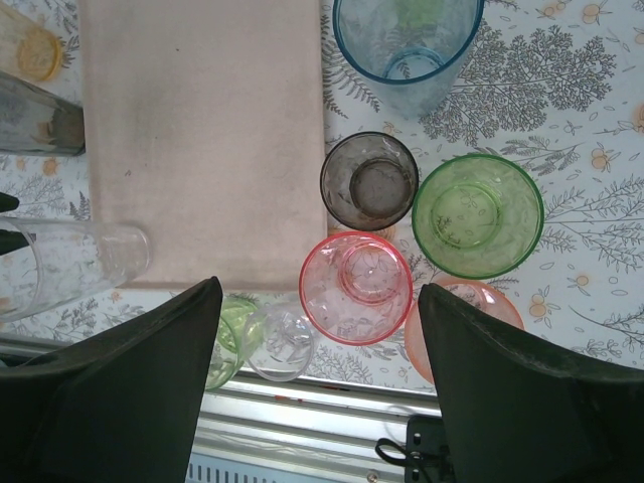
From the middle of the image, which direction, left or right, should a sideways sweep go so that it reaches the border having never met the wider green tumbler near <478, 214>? Left.
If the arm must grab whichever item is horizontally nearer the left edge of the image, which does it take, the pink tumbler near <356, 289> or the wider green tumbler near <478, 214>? The pink tumbler.
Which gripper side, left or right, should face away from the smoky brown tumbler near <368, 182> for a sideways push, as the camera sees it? Left.
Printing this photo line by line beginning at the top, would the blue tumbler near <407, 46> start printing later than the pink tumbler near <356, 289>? No.
